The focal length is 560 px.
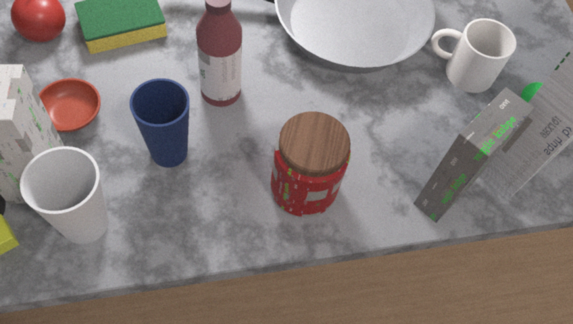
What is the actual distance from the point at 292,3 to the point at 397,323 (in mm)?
1041

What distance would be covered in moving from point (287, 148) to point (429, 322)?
115.6 centimetres

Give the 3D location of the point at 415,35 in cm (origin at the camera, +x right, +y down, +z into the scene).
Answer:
(19.5, -19.2, 85.0)

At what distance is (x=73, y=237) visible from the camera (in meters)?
0.640

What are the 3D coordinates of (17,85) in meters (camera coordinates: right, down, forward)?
(-0.263, -0.075, 0.548)

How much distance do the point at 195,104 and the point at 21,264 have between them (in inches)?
11.64

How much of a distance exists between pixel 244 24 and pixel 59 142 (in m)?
0.329

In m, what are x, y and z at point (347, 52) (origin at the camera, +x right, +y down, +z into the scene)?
(0.091, -0.163, 0.837)

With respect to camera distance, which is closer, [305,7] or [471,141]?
[471,141]

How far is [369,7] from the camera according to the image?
886 millimetres

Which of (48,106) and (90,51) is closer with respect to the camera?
(48,106)

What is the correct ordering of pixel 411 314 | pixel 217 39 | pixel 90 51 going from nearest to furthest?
pixel 217 39, pixel 90 51, pixel 411 314

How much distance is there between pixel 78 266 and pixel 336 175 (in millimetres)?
315

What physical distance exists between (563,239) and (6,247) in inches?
64.19

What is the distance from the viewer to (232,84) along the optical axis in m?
0.739

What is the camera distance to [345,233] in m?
0.699

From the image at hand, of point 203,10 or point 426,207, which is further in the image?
point 203,10

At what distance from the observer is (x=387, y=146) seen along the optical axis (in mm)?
766

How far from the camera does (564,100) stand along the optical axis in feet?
1.908

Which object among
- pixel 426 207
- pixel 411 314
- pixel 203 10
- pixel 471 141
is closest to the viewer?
pixel 471 141

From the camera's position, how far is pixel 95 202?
59.3 cm

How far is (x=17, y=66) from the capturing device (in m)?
0.559

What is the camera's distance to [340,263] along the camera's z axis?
1.654 m
